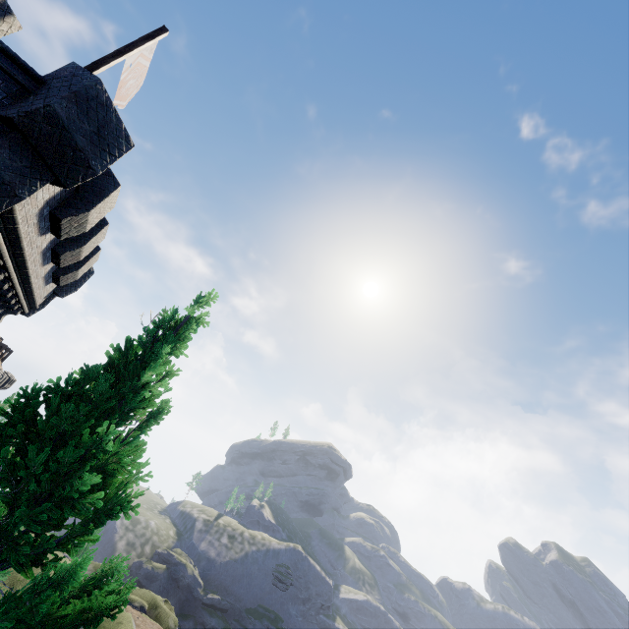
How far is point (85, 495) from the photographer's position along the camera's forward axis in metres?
3.49

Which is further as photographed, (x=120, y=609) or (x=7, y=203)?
(x=7, y=203)

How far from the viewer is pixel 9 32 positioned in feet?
20.7

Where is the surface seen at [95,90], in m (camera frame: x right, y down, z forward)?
(-4.23, -4.33, 6.09)

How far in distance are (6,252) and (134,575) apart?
103 metres

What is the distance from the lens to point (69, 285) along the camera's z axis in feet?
45.8

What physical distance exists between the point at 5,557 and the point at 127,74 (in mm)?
11544

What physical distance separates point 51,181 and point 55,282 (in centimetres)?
784

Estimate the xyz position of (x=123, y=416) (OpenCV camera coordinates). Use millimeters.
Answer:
(-2557, 1361, 4207)

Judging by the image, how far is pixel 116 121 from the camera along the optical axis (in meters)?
6.62

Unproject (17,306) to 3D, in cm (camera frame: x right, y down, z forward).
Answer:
(-1077, -30, 1139)

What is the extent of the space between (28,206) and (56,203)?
112 cm

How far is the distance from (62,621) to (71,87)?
8.03m

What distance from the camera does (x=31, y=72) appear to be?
5883 millimetres

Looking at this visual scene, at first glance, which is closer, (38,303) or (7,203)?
(7,203)

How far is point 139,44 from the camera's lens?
8453 mm

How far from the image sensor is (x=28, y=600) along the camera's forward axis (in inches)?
113

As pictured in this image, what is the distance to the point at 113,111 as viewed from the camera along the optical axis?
651 centimetres

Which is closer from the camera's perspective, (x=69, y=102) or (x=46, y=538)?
(x=46, y=538)

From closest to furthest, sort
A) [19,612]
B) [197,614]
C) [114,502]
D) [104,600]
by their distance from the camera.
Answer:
1. [19,612]
2. [104,600]
3. [114,502]
4. [197,614]

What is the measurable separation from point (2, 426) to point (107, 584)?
2.01 metres

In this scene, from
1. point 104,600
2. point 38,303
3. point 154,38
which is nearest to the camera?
point 104,600

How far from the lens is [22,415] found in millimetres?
3584
